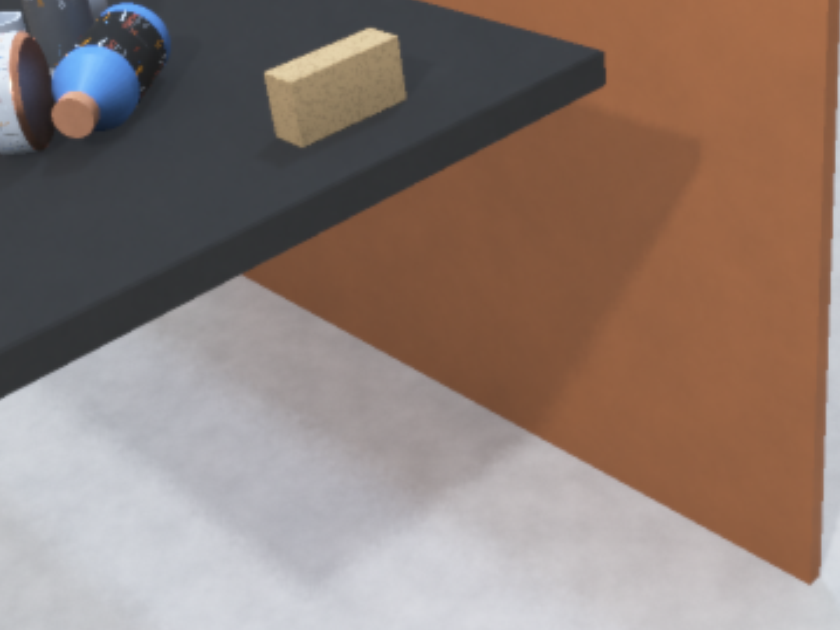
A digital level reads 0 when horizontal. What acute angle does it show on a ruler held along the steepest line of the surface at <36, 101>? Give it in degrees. 90°
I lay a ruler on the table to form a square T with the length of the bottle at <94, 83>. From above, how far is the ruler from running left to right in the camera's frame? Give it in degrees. 11°
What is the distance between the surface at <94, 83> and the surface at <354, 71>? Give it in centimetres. 18.5 cm
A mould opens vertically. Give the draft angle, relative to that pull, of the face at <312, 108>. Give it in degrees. 0°
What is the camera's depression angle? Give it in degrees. 32°
